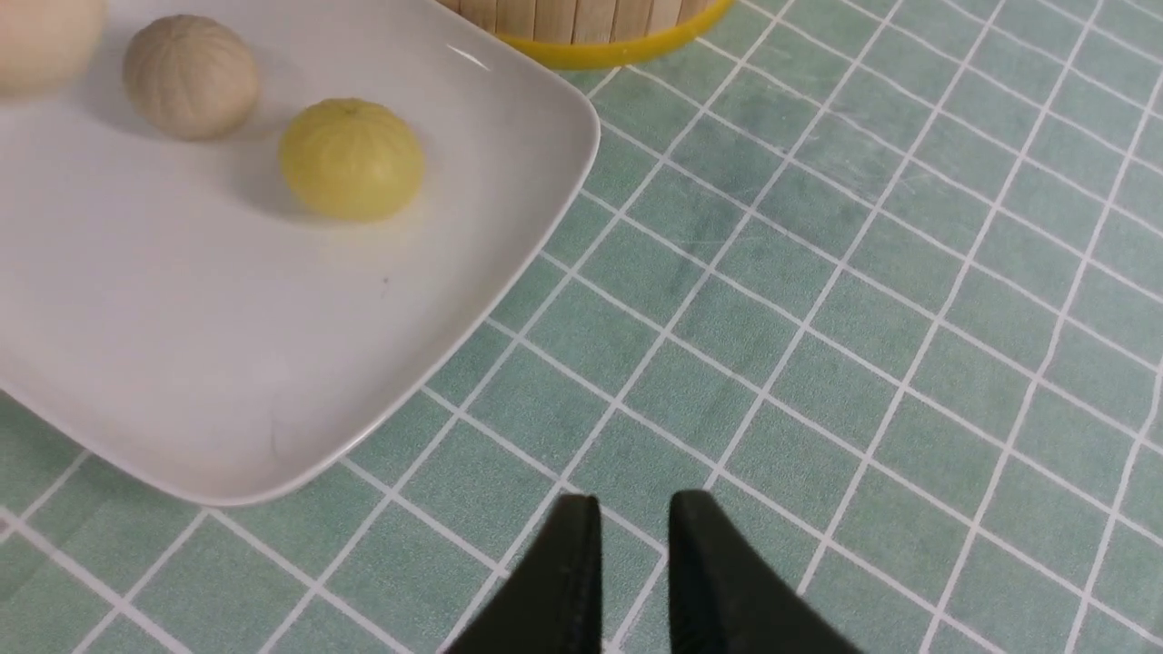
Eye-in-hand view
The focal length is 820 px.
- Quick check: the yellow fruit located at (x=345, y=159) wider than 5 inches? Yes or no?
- no
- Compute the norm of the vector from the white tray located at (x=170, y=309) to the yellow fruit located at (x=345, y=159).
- about 3.6 inches
